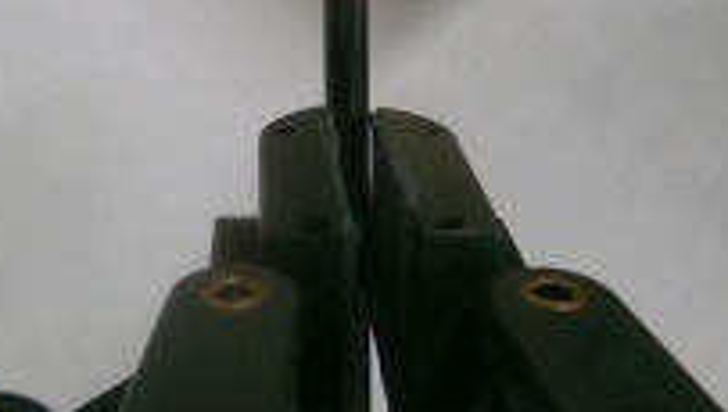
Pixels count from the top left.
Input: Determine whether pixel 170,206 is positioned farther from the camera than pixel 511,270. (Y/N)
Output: Y.
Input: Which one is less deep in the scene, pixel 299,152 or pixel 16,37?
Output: Pixel 299,152.
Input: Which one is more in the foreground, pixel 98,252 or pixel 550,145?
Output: Pixel 98,252.
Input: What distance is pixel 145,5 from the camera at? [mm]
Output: 252 mm.
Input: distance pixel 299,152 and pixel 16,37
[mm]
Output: 159 mm.
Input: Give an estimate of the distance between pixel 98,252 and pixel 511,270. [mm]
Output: 147 mm.
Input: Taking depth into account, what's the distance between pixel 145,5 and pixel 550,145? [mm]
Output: 154 mm.
